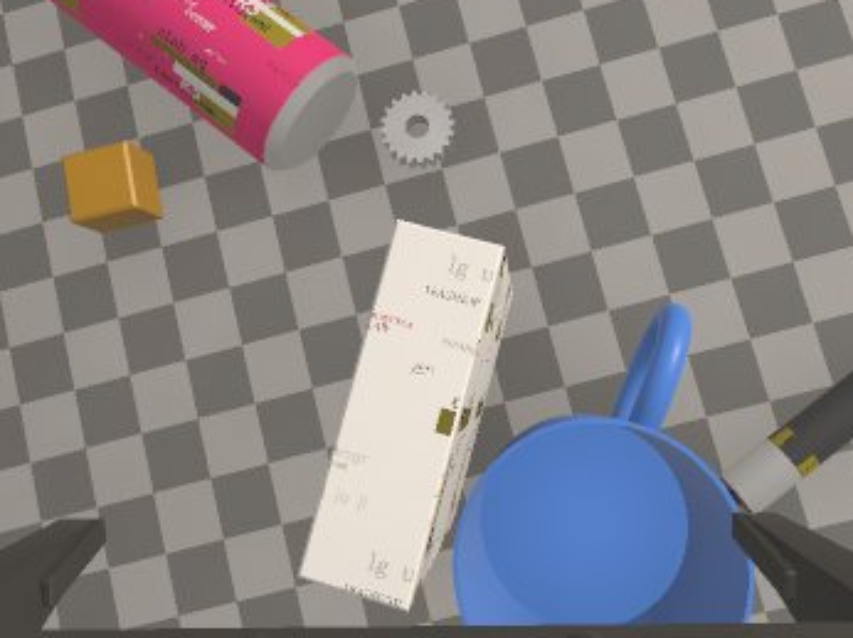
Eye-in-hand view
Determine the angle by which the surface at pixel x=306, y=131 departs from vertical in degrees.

0

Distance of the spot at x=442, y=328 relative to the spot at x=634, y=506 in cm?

15

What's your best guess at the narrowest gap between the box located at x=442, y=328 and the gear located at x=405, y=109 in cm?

4

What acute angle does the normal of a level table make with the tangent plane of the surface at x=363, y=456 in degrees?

90

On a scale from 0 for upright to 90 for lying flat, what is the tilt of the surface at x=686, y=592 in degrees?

2

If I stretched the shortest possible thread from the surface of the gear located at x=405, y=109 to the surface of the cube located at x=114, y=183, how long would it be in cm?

10

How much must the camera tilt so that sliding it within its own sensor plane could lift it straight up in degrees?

83

